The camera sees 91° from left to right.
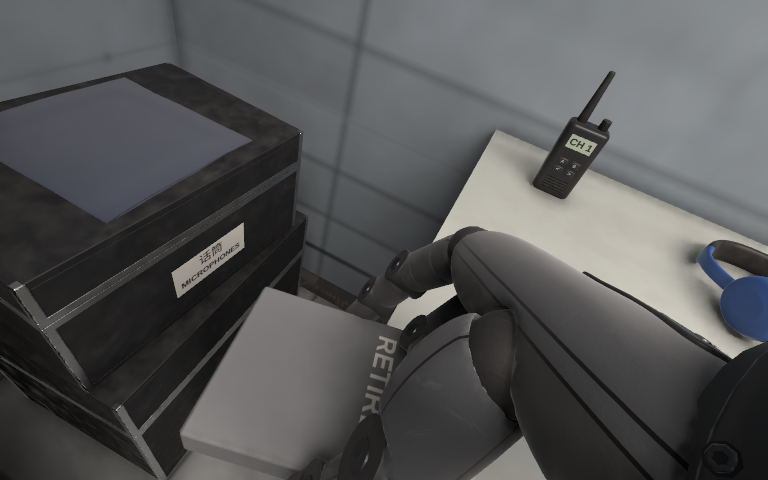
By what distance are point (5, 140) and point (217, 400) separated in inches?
25.60

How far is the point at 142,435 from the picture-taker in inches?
26.38

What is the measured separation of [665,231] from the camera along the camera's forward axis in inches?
23.61

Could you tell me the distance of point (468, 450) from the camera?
0.082 metres

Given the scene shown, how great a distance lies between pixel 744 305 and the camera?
0.446 meters

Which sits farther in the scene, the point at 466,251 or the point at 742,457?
the point at 466,251

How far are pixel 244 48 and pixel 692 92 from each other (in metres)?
0.866

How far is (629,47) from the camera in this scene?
573mm

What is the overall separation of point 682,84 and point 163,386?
0.982 metres

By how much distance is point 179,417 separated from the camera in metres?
0.778

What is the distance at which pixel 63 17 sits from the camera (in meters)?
0.697

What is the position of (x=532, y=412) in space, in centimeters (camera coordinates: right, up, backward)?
(2.6, -3.1, -6.7)

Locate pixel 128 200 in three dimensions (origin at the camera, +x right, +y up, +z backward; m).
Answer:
(-0.348, 0.054, -0.512)

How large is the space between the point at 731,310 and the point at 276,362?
558 millimetres

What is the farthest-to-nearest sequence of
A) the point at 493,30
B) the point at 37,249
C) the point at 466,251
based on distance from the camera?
the point at 493,30, the point at 37,249, the point at 466,251

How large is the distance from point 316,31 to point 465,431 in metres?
0.842

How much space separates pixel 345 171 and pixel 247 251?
31.3cm

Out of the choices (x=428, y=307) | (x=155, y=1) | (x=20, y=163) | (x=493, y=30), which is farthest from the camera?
(x=155, y=1)

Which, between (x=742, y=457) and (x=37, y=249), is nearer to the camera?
(x=742, y=457)

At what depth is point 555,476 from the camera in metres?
0.062

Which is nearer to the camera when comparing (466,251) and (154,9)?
(466,251)

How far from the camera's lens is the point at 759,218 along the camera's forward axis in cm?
62.9

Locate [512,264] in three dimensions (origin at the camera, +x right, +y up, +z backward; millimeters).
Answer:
(33, -6, -97)
